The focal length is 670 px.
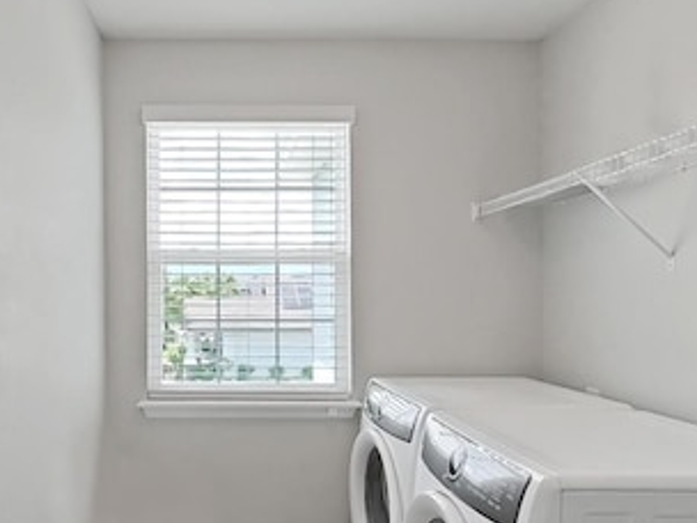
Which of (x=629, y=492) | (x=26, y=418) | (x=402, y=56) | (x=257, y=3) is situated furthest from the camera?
(x=402, y=56)

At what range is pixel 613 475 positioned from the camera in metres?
1.35

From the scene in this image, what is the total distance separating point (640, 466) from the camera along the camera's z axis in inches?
55.7

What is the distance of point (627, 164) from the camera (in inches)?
82.7

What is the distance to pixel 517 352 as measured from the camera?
9.89ft

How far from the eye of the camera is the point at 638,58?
7.97 ft

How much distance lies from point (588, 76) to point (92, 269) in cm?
200

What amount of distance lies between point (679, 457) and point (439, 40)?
2.03 meters

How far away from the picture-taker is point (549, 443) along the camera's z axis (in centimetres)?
159

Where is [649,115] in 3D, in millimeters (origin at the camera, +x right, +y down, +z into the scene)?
(921, -451, 2353)

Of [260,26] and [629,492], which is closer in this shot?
[629,492]

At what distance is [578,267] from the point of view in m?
2.75

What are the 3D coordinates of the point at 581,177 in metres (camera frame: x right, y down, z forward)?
(0.69, -0.25, 2.24)

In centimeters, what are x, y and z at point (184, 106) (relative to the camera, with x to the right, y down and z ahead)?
(-71, -65, 280)

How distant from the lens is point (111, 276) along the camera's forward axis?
2.72m

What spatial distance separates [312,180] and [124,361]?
1.13 meters

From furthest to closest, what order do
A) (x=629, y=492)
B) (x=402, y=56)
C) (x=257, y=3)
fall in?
(x=402, y=56) → (x=257, y=3) → (x=629, y=492)

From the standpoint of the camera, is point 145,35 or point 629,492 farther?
point 145,35

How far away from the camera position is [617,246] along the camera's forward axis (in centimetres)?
249

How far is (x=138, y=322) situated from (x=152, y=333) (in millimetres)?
77

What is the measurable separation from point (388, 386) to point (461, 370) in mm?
579

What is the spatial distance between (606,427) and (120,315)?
6.10 ft

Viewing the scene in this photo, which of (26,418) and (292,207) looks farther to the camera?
(292,207)
